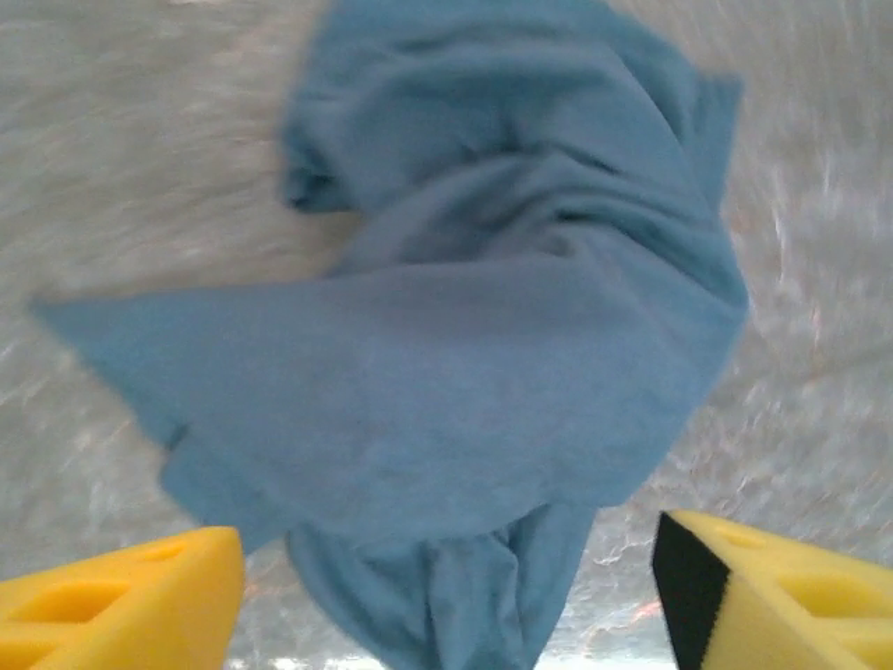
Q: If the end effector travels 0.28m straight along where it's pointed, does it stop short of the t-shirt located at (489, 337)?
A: no
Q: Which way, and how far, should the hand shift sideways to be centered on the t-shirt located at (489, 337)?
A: Should be 0.016m right.
